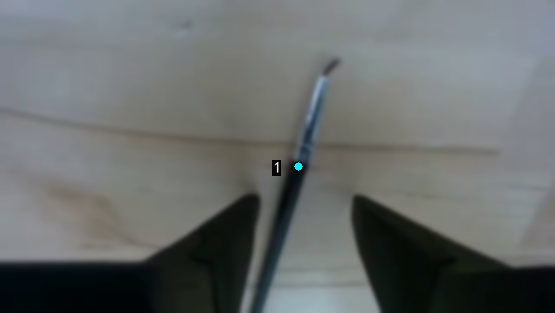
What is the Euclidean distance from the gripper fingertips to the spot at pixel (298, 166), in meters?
0.018 m.
